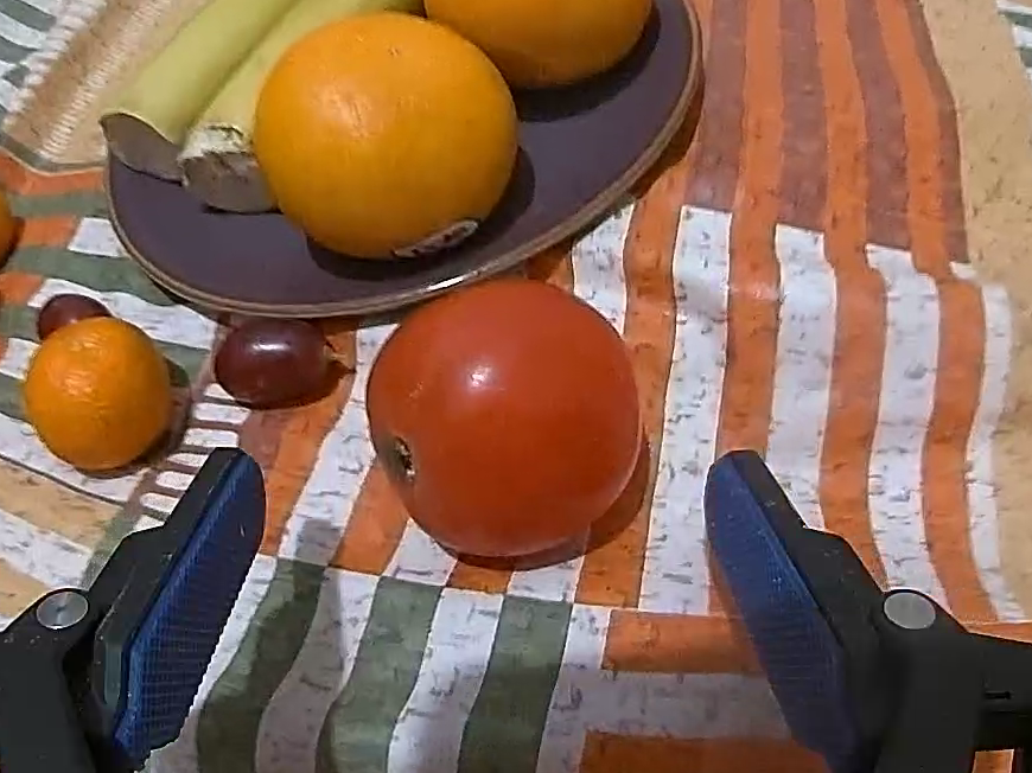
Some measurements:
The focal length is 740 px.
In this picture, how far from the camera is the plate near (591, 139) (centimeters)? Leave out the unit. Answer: 18.9
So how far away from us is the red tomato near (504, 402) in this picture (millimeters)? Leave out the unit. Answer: 113
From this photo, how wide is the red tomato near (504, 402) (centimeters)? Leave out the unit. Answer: 4.6
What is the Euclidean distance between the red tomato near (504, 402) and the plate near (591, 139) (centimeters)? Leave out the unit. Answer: 9.8
